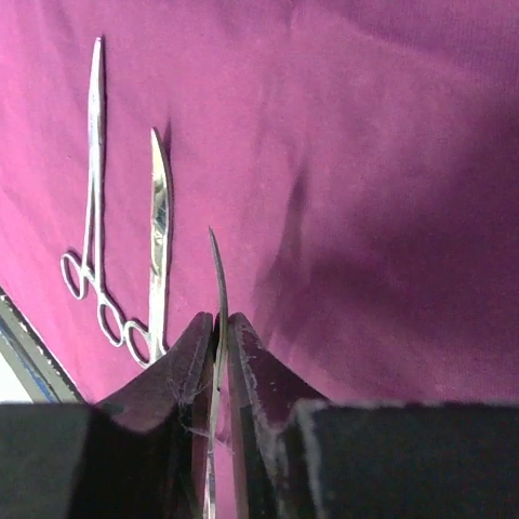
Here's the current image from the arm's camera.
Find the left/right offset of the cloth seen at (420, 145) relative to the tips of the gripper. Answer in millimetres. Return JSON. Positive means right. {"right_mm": 43}
